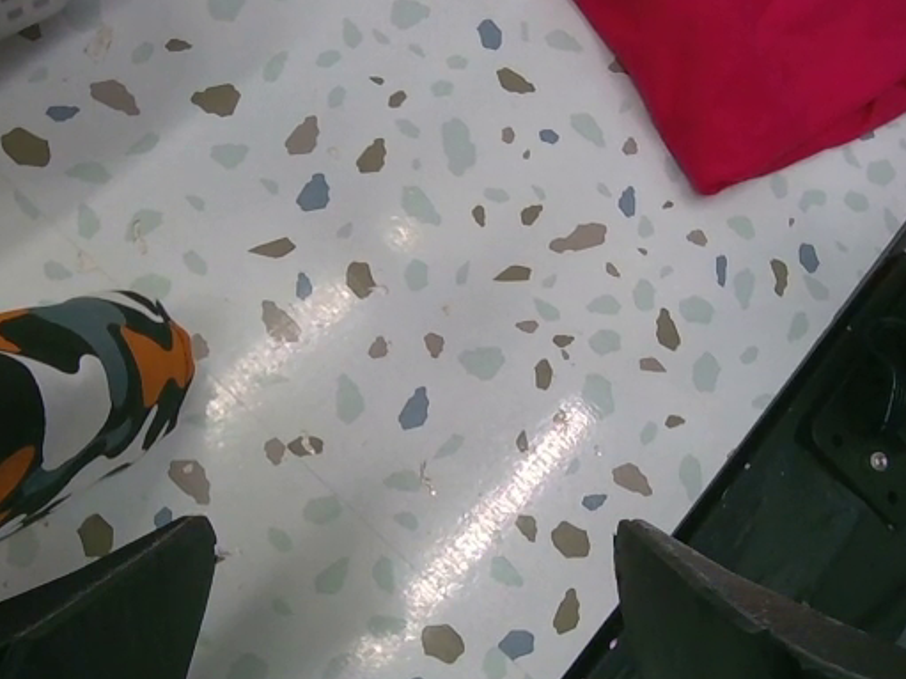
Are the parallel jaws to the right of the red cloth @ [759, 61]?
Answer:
No
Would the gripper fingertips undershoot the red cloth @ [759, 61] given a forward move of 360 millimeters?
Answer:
No
